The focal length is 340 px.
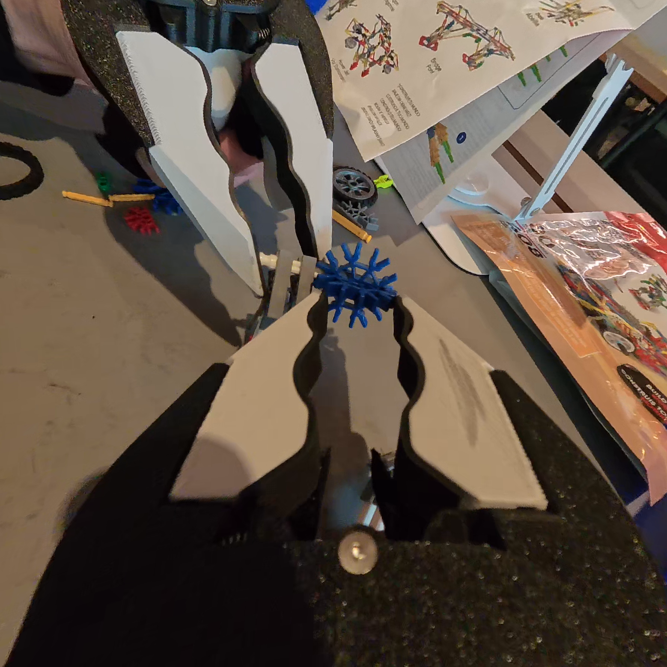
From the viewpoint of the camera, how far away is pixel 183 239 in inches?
8.99

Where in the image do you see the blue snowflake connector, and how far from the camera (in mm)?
(355, 284), 145 mm

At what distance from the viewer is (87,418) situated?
0.16m

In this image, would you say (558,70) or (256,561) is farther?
(558,70)

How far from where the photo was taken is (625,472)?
0.22 m

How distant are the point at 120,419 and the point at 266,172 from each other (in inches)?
5.56

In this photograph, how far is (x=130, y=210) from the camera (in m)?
0.23

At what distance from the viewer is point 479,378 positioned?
0.09 m

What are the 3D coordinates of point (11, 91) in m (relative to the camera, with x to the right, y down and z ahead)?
(-0.221, -0.168, 0.258)

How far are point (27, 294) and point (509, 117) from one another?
278mm

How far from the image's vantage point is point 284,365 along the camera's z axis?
0.10 meters

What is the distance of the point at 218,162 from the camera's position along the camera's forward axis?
136 millimetres

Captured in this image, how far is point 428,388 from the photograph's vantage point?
85mm

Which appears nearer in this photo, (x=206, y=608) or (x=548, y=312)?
(x=206, y=608)

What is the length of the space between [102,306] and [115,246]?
0.04 m

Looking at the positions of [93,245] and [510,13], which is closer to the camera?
[510,13]

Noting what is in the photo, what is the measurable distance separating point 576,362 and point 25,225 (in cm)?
35.0

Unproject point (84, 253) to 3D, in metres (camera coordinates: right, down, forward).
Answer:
(-0.138, -0.045, 0.206)
